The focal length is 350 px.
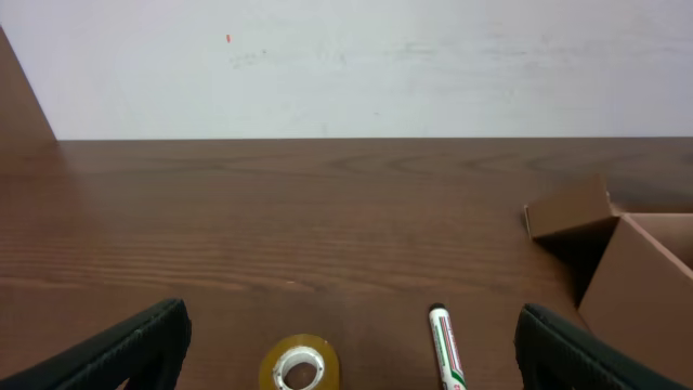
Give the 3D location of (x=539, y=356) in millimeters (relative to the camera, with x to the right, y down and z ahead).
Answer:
(45, 38, 82)

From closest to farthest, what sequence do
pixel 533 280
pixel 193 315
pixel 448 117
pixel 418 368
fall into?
1. pixel 418 368
2. pixel 193 315
3. pixel 533 280
4. pixel 448 117

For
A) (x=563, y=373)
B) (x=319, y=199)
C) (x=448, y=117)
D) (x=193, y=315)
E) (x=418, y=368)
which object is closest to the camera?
(x=563, y=373)

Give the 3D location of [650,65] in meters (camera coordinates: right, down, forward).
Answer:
(0.443, -0.192, 0.514)

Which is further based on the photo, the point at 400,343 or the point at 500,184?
the point at 500,184

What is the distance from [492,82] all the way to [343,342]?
1.470 ft

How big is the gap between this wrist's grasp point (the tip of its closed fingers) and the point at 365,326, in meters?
0.207

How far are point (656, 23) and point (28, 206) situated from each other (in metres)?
0.883

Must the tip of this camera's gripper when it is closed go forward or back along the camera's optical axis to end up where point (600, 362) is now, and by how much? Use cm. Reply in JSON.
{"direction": "back", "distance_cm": 3.1}

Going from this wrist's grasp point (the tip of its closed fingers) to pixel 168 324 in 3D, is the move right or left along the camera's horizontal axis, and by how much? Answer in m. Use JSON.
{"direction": "left", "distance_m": 0.044}

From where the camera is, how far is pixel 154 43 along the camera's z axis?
527 millimetres

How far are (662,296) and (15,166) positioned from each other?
803 mm

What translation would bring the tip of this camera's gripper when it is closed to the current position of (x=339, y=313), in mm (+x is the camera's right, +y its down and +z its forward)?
(-8, 67, 204)

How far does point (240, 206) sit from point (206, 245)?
0.077 metres

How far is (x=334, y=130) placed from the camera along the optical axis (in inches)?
23.25

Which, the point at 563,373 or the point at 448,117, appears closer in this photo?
the point at 563,373

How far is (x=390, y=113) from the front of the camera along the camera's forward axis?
1.869 ft

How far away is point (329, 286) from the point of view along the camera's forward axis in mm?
326

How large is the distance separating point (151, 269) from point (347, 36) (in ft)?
1.293

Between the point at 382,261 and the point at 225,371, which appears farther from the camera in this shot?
the point at 382,261

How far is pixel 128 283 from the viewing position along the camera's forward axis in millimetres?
334

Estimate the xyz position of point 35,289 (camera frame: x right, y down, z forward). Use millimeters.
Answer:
(-298, 89, 329)

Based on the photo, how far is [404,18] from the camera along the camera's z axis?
19.38 inches

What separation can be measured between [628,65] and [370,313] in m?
0.538

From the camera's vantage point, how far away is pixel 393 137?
59.3 centimetres

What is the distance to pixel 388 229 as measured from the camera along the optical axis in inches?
15.67

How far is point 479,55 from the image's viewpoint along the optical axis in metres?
0.517
